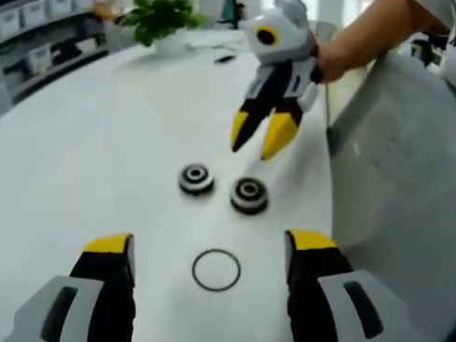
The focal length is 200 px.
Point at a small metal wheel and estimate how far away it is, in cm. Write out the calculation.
Pixel: (196, 179)
Opposite edges: (179, 179), (212, 179)
Span in pixels = 212 - 179 = 33 px
True span: about 3.9 cm
Distance from the camera = focal length * true span / span in pixels = 200 * 3.9 / 33 = 23.6 cm
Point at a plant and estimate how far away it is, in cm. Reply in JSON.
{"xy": [156, 19], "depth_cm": 67.5}
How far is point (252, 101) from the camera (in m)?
0.230
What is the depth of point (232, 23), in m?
1.810
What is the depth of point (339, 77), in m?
0.235
